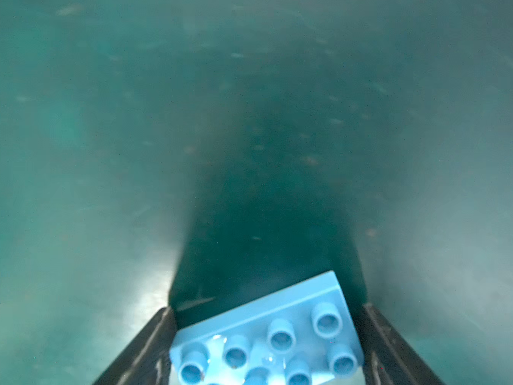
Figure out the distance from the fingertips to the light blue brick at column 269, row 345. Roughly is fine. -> 2 centimetres
